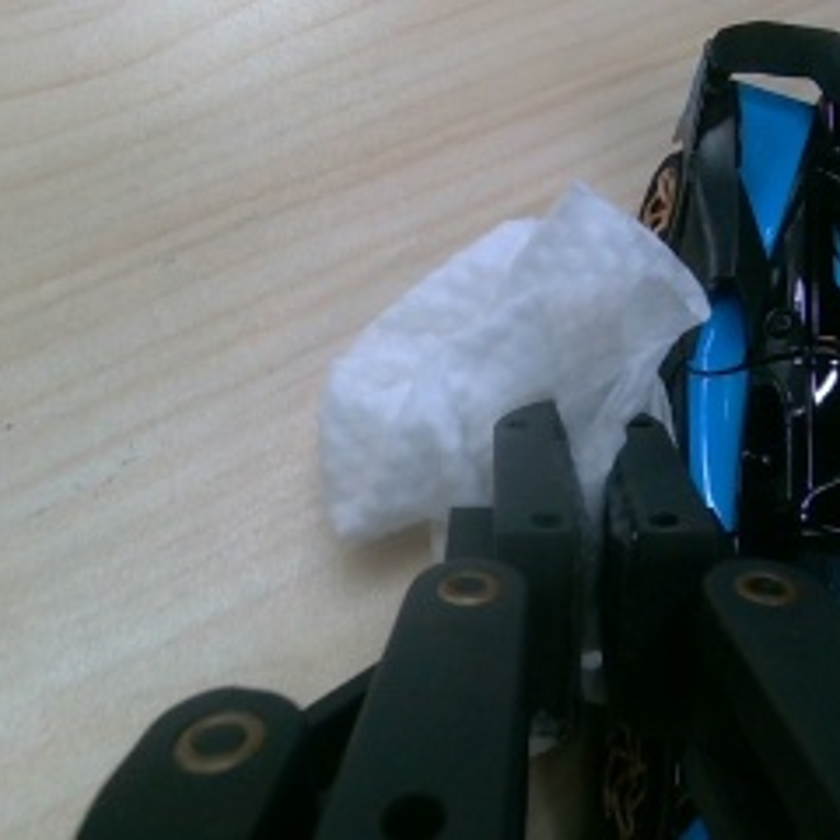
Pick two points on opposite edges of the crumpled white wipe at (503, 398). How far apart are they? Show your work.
Actual size ≈ 5.8 cm
Edges: (360, 542), (660, 242)
Apparent size = √((660 − 360)² + (542 − 242)²) = 424 px
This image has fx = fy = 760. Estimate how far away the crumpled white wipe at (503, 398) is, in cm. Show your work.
Distance = focal length × actual size / apparent size = 760 × 5.8 / 424 = 10.4 cm
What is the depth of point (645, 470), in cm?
8.4
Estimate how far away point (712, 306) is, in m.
0.109
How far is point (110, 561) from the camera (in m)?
0.110
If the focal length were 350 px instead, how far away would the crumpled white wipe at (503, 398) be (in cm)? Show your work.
Distance = focal length × actual size / apparent size = 350 × 5.8 / 424 = 4.8 cm
